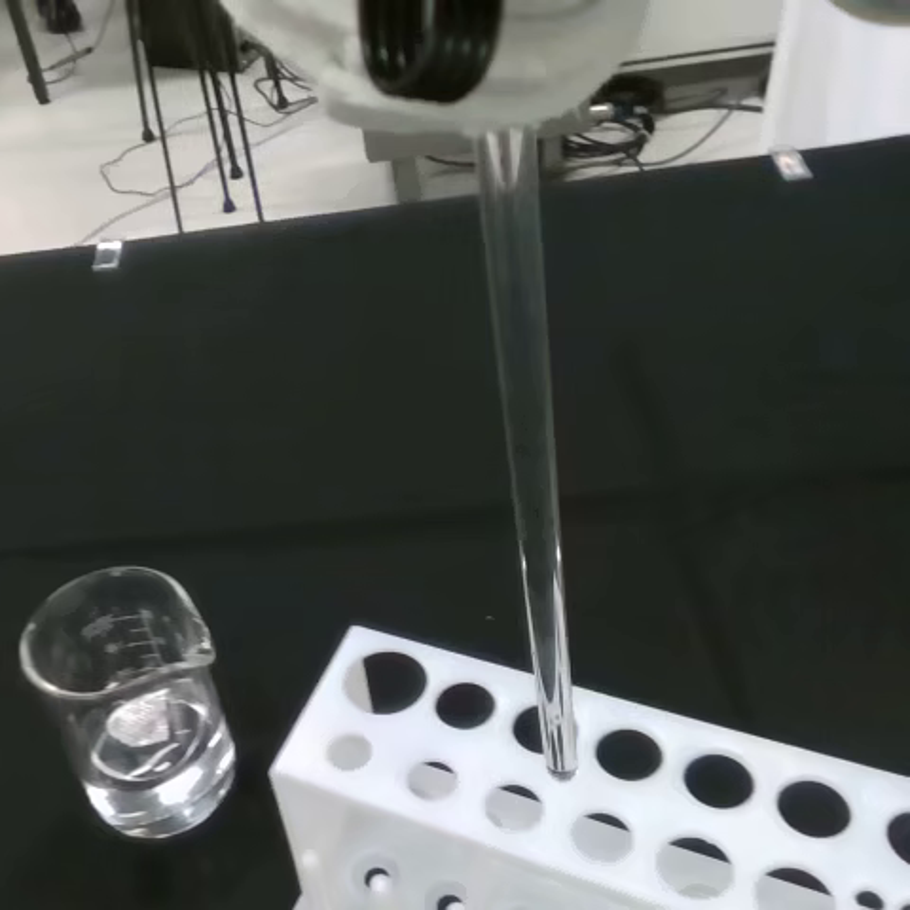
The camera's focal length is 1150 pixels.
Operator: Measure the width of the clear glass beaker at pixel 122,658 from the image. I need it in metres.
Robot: 0.066 meters
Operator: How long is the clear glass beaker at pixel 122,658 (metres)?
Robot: 0.116 meters
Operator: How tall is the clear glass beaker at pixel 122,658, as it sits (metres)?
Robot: 0.096 meters
